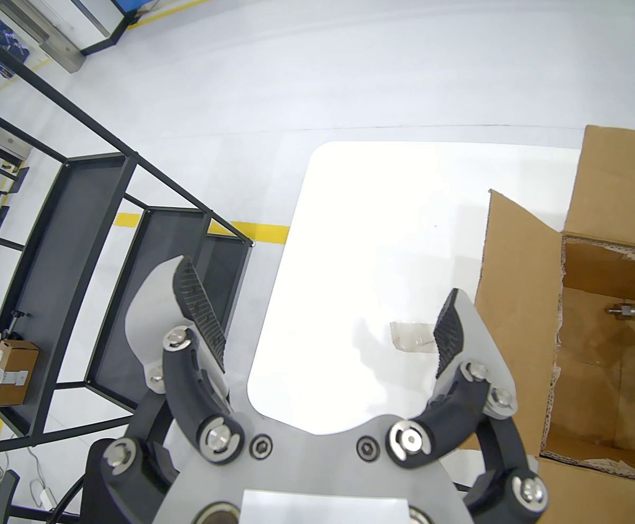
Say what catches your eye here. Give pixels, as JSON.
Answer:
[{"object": "fitting", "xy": [624, 309]}]

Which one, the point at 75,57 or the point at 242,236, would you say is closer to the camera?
the point at 242,236

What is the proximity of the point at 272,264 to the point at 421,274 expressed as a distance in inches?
35.02

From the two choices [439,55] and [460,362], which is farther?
[439,55]

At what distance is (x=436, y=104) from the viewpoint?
1.284 m

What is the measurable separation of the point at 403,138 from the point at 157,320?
1425 mm

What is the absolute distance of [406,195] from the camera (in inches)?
19.91

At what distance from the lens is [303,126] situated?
4.801ft

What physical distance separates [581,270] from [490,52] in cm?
160.9

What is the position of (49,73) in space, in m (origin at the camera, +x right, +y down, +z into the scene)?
(-3.484, -2.481, 2.908)

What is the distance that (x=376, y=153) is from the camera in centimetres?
55.1

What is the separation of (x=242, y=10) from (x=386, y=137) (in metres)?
1.941

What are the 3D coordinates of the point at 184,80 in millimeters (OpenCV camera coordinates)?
(-1049, -1435, 1942)

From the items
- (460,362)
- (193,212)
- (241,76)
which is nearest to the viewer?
(460,362)

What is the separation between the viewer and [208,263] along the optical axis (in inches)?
50.07

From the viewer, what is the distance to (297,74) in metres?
1.622

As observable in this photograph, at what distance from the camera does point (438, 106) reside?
1279 mm

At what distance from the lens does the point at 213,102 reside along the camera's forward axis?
1.752 meters
